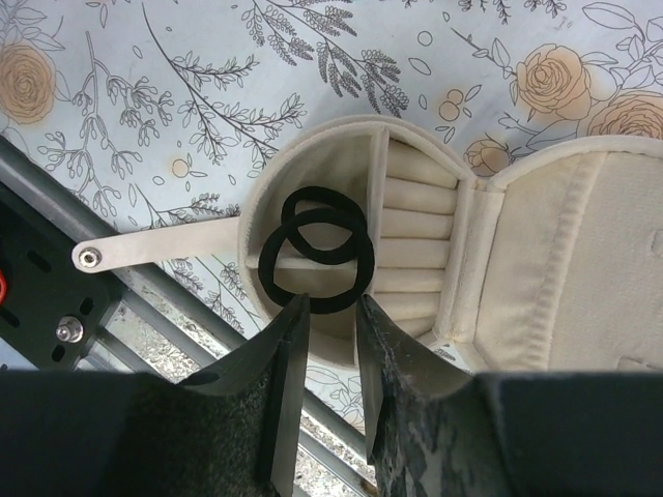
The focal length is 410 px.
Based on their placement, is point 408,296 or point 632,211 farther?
point 408,296

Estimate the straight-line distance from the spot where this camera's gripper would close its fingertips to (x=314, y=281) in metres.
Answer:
0.015

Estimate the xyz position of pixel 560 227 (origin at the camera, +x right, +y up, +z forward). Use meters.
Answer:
(0.078, 0.009, 0.139)

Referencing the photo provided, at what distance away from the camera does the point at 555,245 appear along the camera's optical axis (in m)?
0.140

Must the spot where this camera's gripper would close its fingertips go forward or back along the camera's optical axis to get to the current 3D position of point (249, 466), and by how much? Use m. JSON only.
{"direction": "back", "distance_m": 0.092}

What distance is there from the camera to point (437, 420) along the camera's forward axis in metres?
0.041

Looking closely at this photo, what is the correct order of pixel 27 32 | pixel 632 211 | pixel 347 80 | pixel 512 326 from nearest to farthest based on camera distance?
pixel 632 211 < pixel 512 326 < pixel 347 80 < pixel 27 32

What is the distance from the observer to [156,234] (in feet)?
0.676

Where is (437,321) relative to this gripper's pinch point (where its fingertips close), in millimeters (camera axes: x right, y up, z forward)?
(42, -9, 13)

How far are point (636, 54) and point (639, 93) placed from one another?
0.015 meters

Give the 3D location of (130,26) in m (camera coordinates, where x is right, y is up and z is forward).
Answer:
(-0.099, 0.110, 0.194)

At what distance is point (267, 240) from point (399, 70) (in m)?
0.096

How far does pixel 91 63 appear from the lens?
200 mm

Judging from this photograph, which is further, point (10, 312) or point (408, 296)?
point (10, 312)

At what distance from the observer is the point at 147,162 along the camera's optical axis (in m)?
0.203

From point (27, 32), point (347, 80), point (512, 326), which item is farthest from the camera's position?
point (27, 32)

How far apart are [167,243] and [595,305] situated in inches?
7.43

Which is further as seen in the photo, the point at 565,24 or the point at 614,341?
the point at 565,24

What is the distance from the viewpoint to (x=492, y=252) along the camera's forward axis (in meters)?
0.155

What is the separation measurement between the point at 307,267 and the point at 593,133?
5.15 inches

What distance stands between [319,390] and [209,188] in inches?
4.55

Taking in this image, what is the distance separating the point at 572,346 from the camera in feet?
0.457

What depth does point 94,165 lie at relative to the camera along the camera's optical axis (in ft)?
0.684

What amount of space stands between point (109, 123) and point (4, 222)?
0.078 meters

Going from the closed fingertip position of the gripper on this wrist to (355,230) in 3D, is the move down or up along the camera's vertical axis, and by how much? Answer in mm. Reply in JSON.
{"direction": "up", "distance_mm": 27}

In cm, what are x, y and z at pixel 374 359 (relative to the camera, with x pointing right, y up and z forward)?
(0.8, -2.3, 8.6)

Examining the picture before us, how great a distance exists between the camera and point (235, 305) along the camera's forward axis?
20.8 centimetres
